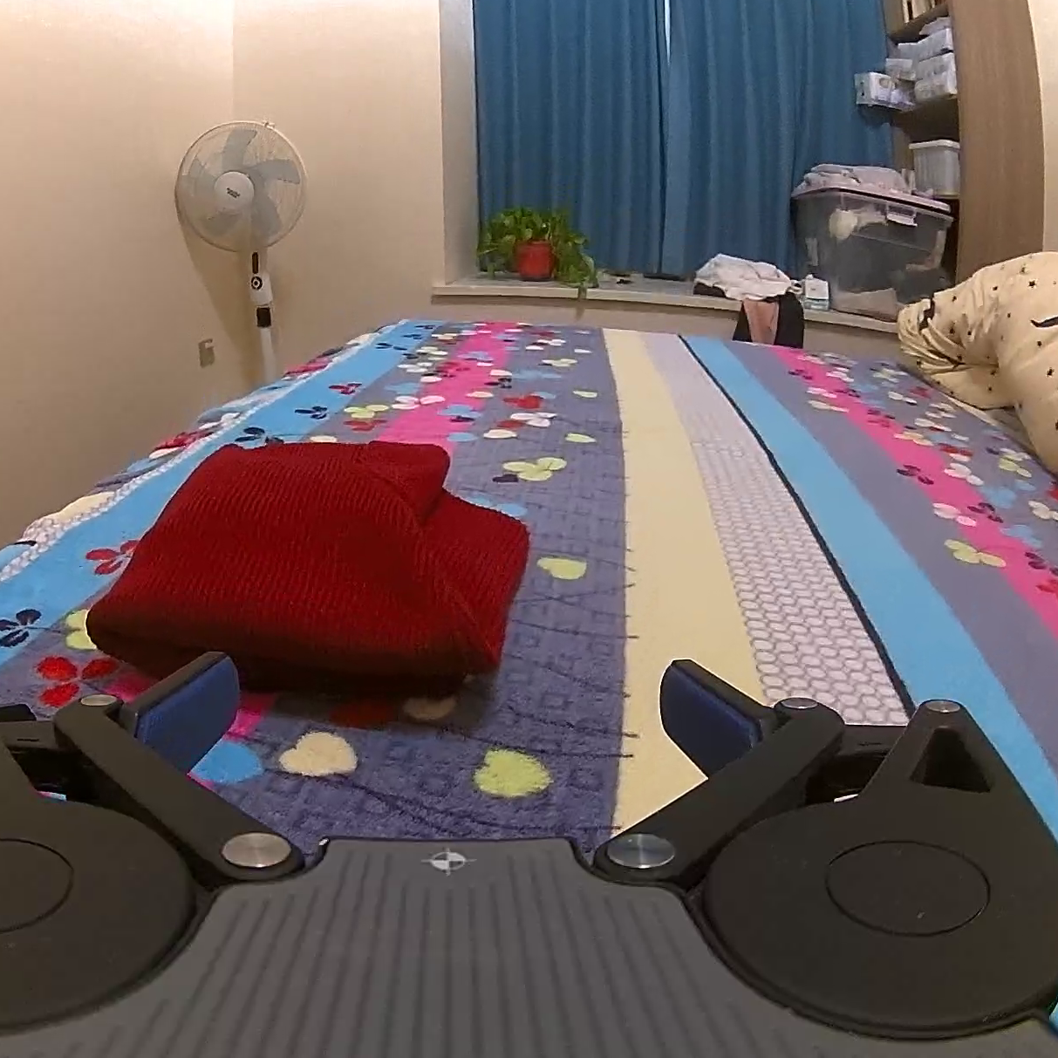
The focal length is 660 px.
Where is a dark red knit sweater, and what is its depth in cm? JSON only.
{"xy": [332, 568], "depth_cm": 41.7}
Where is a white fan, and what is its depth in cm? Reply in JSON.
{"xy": [240, 186], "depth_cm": 179.3}
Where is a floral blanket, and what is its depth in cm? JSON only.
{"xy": [807, 524], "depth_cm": 61.7}
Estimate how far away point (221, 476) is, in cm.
53.1
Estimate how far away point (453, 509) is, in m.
0.568
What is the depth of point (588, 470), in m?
0.755
